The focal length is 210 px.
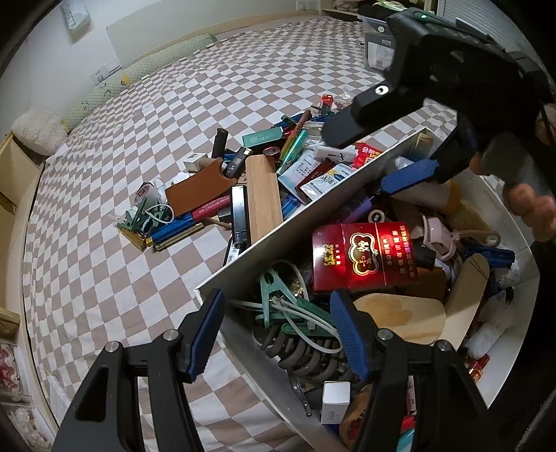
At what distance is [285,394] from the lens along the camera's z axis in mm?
127

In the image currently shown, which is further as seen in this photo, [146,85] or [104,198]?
[146,85]

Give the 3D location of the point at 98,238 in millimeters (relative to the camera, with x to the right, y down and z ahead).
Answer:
(-342, 0, 304)

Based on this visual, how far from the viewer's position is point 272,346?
0.486ft

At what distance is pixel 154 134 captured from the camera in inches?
16.73

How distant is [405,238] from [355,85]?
506 mm

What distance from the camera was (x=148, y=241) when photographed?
0.896 feet

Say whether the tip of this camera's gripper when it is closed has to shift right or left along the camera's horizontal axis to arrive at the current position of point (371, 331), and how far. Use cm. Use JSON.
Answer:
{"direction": "right", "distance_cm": 3.9}

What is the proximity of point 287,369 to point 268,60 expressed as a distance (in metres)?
0.813

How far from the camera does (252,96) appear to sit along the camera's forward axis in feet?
1.429

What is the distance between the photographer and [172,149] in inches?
15.20

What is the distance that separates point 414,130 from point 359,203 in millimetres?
322

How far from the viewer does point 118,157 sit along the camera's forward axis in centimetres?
40.8

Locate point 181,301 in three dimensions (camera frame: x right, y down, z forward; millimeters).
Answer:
(-120, 80, 245)

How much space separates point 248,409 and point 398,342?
200 mm

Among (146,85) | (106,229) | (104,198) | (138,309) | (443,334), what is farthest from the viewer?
(146,85)

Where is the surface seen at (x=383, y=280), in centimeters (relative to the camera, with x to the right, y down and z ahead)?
(8.1, 3.2, 14.5)

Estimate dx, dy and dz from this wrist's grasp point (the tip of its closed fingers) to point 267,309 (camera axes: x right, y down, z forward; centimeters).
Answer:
(-0.6, 1.6, 1.6)

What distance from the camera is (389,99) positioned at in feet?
0.223

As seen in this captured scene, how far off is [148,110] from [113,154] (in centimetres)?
18.6

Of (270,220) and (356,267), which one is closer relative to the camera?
(356,267)

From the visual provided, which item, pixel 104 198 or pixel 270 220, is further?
pixel 104 198

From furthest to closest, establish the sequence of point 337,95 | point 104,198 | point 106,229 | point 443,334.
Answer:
point 337,95
point 104,198
point 106,229
point 443,334

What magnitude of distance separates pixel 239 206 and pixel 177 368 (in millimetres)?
227

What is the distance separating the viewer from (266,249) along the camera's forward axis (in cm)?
15.4

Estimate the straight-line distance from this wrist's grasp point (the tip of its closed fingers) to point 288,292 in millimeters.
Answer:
25

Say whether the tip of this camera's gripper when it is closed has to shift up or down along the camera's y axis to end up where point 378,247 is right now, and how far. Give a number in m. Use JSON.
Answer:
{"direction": "up", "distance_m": 0.027}
